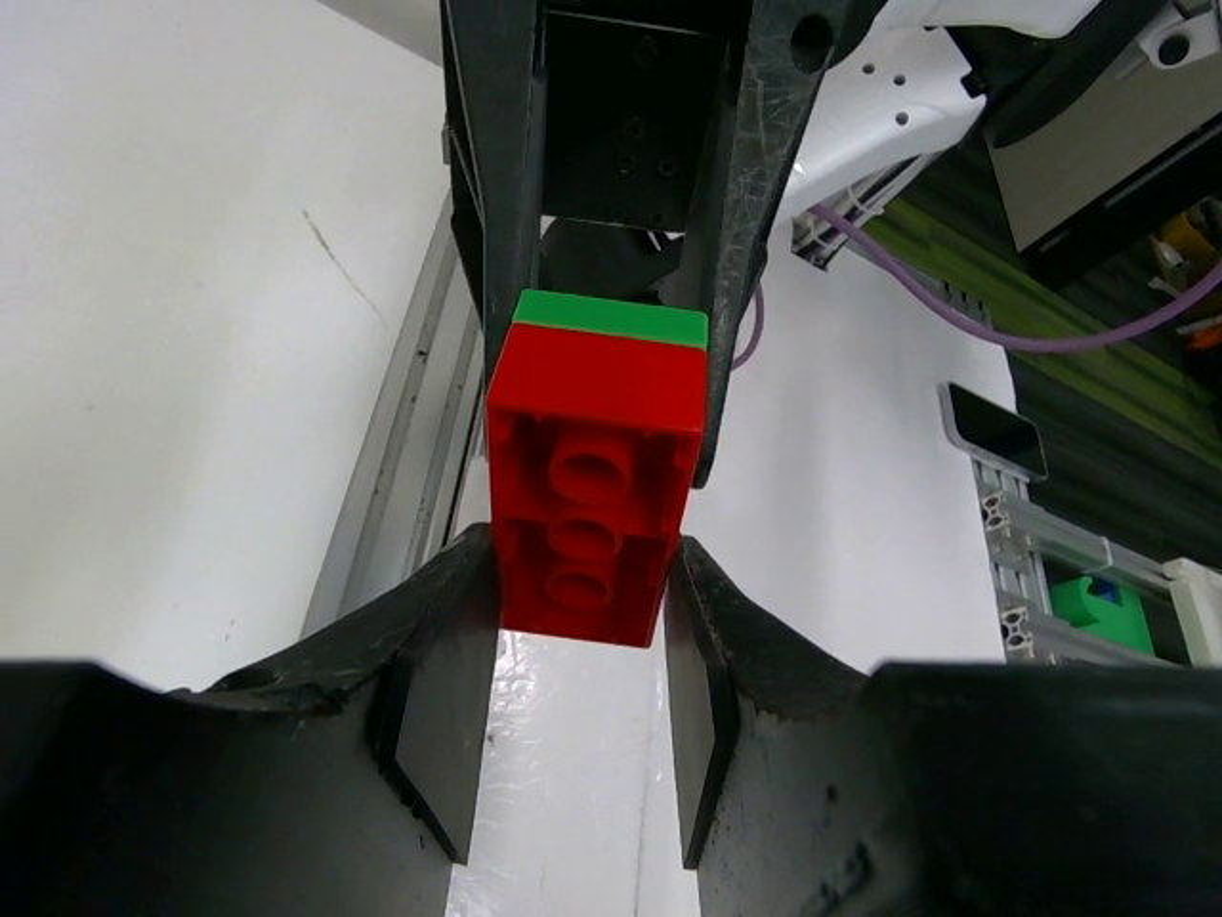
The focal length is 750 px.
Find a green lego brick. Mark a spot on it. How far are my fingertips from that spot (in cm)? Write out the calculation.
Where the fingertips would meet: pixel (580, 549), depth ≈ 14.9 cm
Green lego brick: pixel (554, 310), depth ≈ 12.3 cm
Ahead = object depth − fingertip depth = 12.3 − 14.9 = -2.6 cm
Right of the fingertips ≈ -0.3 cm
Down from the fingertips ≈ -4.2 cm
Straight-line distance = √(ahead² + right² + down²) = √((-2.6)² + (-0.3)² + (-4.2)²) = 4.9 cm
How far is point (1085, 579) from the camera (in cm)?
75.9
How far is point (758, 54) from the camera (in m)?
0.131
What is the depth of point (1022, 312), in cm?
296.7
